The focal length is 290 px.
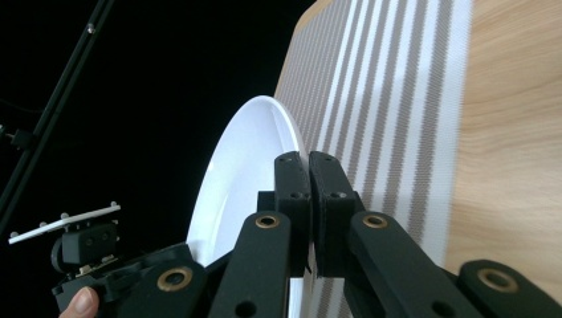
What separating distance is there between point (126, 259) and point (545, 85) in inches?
13.86

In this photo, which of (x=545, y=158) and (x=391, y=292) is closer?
(x=391, y=292)

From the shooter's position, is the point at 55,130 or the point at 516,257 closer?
the point at 516,257

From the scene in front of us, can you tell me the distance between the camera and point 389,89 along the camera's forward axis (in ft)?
0.79

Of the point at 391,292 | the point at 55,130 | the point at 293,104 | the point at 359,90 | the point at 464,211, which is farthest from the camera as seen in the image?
the point at 55,130

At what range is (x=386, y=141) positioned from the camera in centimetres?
22.3

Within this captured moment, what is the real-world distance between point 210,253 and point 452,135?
20.2 centimetres

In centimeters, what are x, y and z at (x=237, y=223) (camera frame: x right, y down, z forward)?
(-3.3, 5.0, 22.2)

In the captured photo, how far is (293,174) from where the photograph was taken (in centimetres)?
8.9

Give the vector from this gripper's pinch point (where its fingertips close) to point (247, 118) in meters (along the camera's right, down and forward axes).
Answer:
(-0.032, -0.035, 0.092)

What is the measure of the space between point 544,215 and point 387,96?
14.0 cm

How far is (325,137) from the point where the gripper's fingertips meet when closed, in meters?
0.19

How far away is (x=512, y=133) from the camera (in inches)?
5.85

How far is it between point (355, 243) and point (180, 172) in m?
1.11

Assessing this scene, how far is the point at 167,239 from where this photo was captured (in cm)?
109.9

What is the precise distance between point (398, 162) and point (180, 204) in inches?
41.09

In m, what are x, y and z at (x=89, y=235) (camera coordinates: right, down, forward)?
(-0.181, 0.072, 0.270)

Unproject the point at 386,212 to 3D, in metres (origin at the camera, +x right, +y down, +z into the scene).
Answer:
(0.073, 0.037, 0.199)

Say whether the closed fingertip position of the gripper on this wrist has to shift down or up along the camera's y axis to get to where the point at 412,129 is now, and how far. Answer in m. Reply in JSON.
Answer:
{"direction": "up", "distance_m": 0.028}

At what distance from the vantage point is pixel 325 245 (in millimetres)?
76

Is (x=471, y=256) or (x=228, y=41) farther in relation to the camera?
(x=228, y=41)

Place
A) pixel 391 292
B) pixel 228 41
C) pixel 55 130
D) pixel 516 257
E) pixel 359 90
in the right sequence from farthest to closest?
pixel 228 41
pixel 55 130
pixel 359 90
pixel 516 257
pixel 391 292

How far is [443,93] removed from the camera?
193 millimetres

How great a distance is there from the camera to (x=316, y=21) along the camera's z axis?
432 mm

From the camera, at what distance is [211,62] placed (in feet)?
3.60

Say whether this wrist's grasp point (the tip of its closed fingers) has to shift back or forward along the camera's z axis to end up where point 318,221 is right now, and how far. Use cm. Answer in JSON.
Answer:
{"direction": "back", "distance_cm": 3.4}
